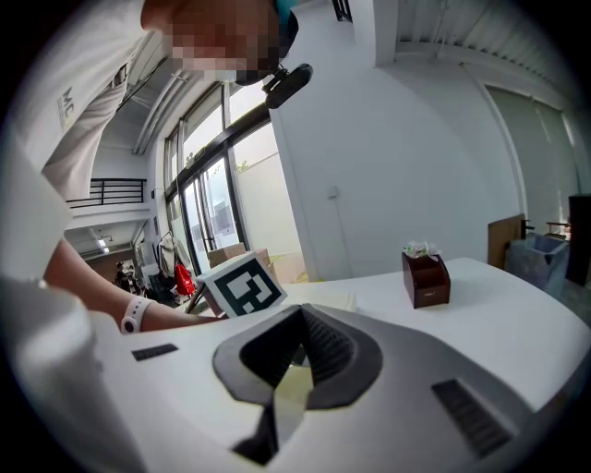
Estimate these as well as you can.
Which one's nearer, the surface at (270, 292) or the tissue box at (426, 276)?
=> The surface at (270, 292)
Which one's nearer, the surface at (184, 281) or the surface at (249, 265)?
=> The surface at (249, 265)
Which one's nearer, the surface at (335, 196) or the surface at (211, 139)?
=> The surface at (335, 196)
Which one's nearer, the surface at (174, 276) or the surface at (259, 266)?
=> The surface at (259, 266)
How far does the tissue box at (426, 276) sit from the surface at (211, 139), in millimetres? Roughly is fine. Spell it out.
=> Three thousand one hundred fifty-nine millimetres
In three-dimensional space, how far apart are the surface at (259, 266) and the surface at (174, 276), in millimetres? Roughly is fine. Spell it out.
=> Three thousand one hundred eighteen millimetres
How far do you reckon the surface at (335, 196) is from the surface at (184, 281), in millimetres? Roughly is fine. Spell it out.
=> Two thousand eight hundred thirty-eight millimetres
